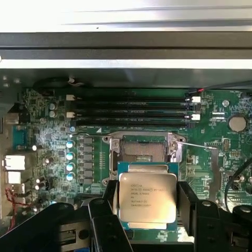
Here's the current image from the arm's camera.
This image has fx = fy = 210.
- How far is the open motherboard socket at x=144, y=150 from where the picture was taken?
A. 10 inches B. 19 inches
- A
- Any idea how far the open motherboard socket at x=144, y=150 is from the cpu at x=147, y=198?
A. 10 inches B. 5 inches
- B
- Can you tell how far the cpu at x=147, y=198 is from the camera?
A. 8 inches B. 6 inches
- B
- please estimate depth for pixel x=70, y=65
Measure in inches. No need to be exact.
- 4 inches
